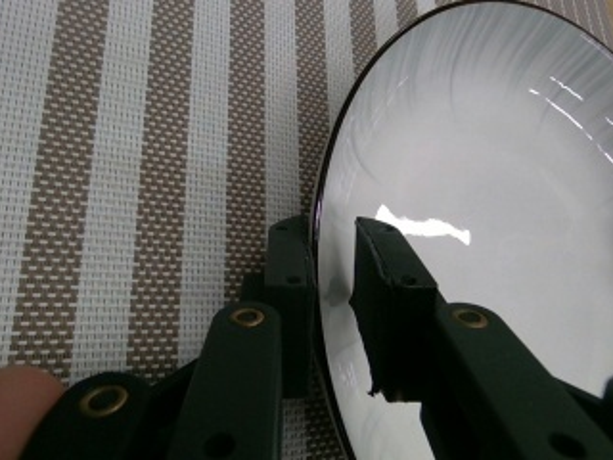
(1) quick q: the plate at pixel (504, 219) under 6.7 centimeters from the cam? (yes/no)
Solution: No
